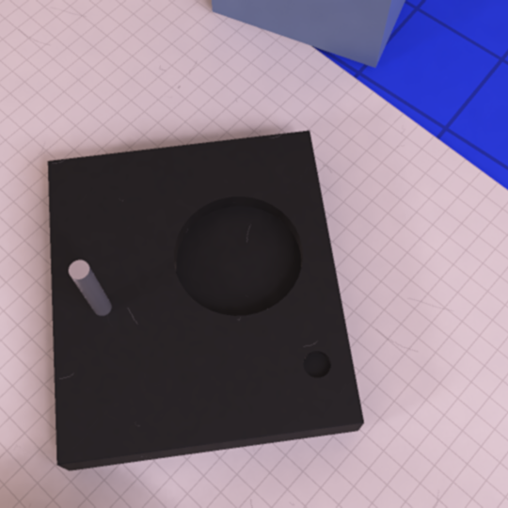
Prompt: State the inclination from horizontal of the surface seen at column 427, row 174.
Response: 0 degrees

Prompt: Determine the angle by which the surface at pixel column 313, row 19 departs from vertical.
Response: 0 degrees

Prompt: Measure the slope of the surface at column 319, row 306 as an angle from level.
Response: 0 degrees

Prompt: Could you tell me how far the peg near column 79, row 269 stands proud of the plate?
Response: 3.8 cm

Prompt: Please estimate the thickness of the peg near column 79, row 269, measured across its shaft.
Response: 0.7 cm

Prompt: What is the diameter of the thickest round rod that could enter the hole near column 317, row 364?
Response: 1.0 cm

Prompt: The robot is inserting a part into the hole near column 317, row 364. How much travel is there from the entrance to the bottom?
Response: 0.3 cm

